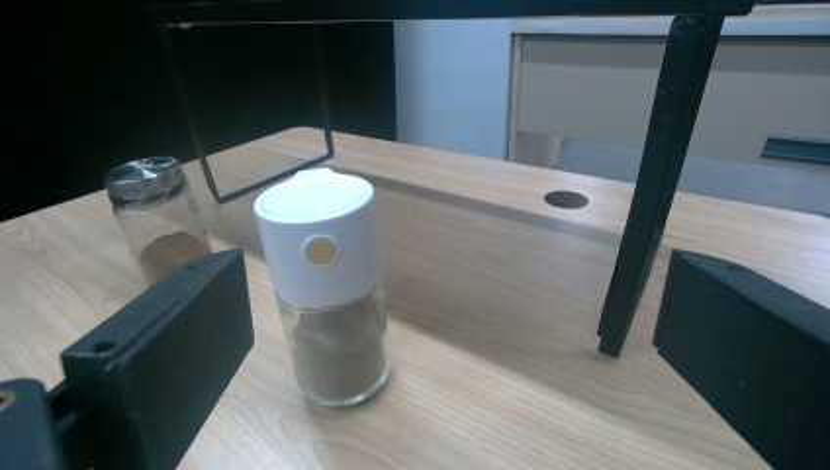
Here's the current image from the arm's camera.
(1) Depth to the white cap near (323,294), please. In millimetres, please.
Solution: 275 mm, roughly.
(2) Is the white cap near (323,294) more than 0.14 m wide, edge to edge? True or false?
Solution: False
